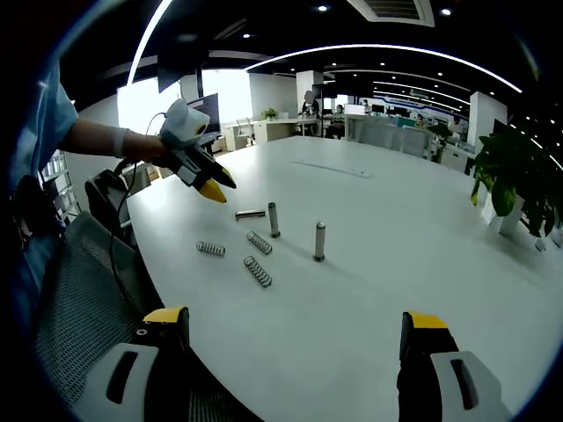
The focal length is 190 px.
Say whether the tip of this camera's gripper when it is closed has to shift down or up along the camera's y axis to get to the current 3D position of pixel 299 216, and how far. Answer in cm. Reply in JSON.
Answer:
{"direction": "up", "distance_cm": 7.5}

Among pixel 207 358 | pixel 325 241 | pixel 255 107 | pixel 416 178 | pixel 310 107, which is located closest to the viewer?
pixel 207 358

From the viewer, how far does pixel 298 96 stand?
4379 mm

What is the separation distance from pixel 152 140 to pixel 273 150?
2.268 feet

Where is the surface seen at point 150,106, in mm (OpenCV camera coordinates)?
(-2919, -2461, 2499)

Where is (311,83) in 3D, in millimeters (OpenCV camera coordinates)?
(589, -3814, 3976)

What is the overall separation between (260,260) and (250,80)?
5.22 meters

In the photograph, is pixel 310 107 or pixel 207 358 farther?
pixel 310 107

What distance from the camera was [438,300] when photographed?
17.2 centimetres

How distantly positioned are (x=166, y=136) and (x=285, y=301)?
1.022 ft

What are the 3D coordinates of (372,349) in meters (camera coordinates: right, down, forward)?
(0.083, 0.126, 0.143)

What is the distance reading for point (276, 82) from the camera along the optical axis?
4.17m

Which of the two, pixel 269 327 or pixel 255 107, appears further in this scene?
pixel 255 107

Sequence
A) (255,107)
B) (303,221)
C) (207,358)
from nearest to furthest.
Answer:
(207,358)
(303,221)
(255,107)

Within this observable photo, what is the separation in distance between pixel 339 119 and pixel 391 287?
424.7cm

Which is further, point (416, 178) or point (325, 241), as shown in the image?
point (416, 178)

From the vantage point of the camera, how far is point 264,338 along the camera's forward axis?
0.539 ft

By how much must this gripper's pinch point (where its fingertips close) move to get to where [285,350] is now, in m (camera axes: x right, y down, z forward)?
(-0.008, 0.062, 0.027)

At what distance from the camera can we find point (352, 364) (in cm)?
13.3

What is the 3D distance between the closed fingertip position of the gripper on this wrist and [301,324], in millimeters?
69

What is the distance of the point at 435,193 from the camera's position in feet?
1.41

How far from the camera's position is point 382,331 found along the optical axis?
0.518 ft

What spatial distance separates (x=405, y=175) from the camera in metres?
0.55

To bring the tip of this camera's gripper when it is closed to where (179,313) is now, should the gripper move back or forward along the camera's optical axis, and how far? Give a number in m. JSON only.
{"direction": "back", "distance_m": 0.041}

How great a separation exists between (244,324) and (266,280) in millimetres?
63

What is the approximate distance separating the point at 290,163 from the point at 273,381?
652 millimetres

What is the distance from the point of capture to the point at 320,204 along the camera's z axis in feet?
1.28
